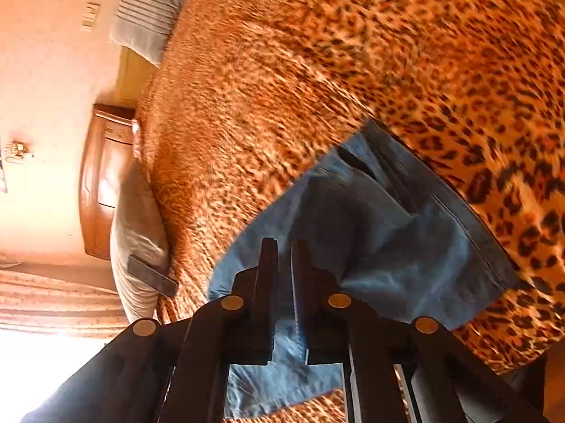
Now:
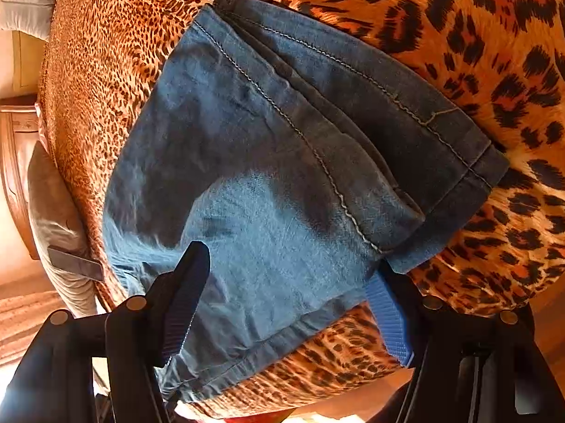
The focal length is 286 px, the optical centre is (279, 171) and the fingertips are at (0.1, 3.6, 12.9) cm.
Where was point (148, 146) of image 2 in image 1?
[289, 217]
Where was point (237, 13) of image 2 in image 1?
[379, 144]
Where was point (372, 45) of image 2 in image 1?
[462, 197]
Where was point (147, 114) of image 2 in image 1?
[294, 194]
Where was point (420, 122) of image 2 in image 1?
[477, 248]
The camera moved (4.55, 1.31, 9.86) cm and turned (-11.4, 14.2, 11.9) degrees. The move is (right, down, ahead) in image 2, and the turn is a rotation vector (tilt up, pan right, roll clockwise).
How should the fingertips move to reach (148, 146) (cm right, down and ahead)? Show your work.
In image 1: (289, 217)
Lens distortion: too large to triangulate
Estimated depth ≈ 23.3 cm
Right of the camera ≈ -11.5 cm
Down from the camera ≈ -2.3 cm
Offset = (right, down, depth) − fingertips = (-11.5, -2.3, 23.3) − (0.1, 3.6, 12.9) = (-11.6, -5.9, 10.4) cm
Would the fingertips close on that exact spot? no
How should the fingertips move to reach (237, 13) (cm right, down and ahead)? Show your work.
In image 1: (379, 144)
Lens distortion: too large to triangulate
Estimated depth ≈ 16.8 cm
Right of the camera ≈ -2.8 cm
Down from the camera ≈ -10.6 cm
Offset = (right, down, depth) − fingertips = (-2.8, -10.6, 16.8) − (0.1, 3.6, 12.9) = (-2.9, -14.2, 3.9) cm
Would the fingertips close on that exact spot? no
